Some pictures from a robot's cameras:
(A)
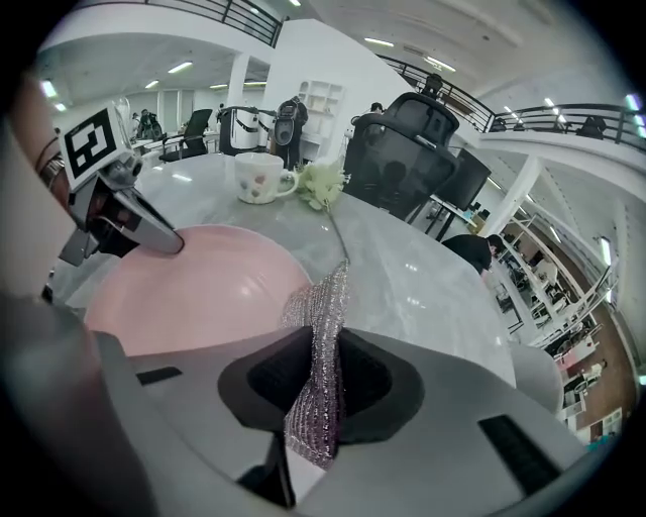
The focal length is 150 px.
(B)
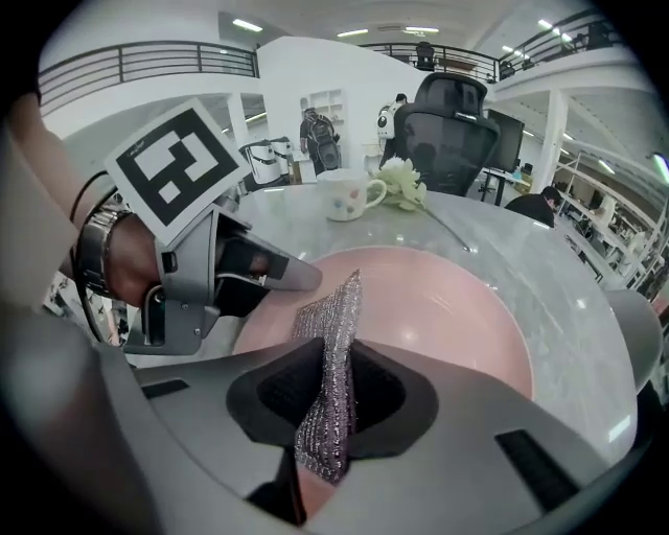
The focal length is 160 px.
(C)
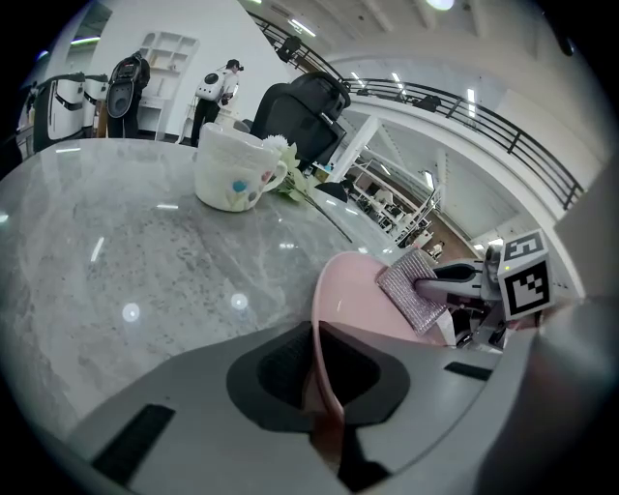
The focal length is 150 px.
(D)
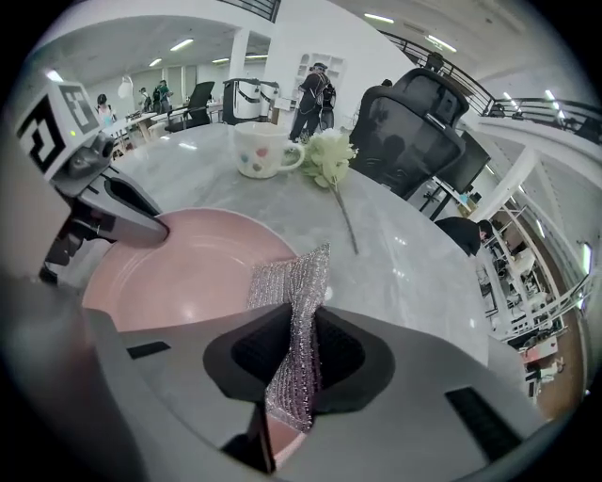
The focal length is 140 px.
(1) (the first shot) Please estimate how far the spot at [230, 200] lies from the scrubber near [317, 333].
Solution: 324 mm
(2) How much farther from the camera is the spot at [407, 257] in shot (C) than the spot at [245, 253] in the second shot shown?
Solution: 111 mm
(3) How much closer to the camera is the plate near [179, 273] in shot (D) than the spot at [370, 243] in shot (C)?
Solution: 278 mm
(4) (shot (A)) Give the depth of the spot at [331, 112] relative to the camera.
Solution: 2489 mm
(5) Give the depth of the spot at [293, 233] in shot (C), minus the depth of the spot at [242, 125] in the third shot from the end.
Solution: -2379 mm
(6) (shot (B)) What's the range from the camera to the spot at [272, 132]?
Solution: 2971 mm
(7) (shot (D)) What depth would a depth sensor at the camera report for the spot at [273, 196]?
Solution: 241 mm
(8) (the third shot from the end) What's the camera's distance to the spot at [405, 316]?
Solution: 152 mm
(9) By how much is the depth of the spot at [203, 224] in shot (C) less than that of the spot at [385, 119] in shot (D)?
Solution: 277 mm
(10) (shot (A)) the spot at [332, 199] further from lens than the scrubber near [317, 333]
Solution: yep
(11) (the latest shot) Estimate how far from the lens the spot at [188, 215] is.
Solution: 143 mm
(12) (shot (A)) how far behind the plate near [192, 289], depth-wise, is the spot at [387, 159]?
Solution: 429 mm
